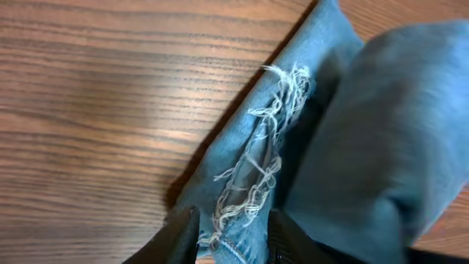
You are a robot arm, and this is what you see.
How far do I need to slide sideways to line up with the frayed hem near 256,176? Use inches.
right: 0.6 inches
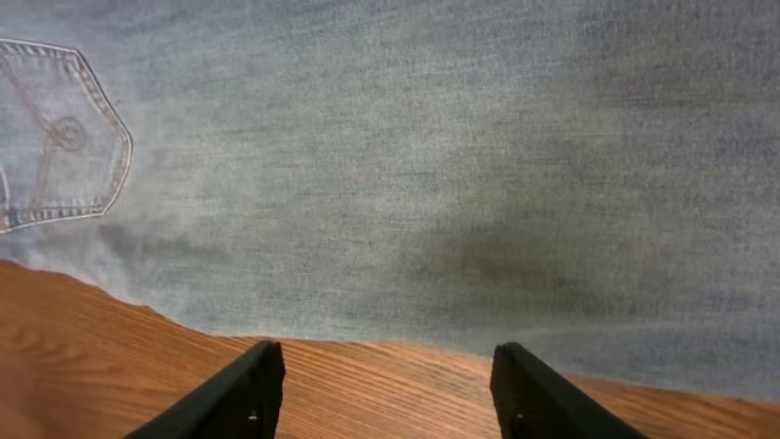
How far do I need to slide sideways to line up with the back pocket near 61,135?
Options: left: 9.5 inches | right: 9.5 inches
left: 9.5 inches
